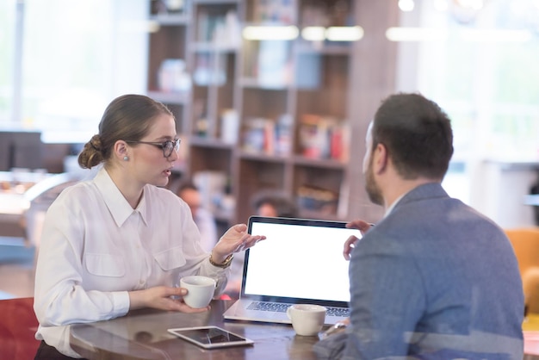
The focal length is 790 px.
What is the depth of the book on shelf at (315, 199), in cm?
497.3
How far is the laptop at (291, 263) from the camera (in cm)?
188.8
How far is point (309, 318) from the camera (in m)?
1.668
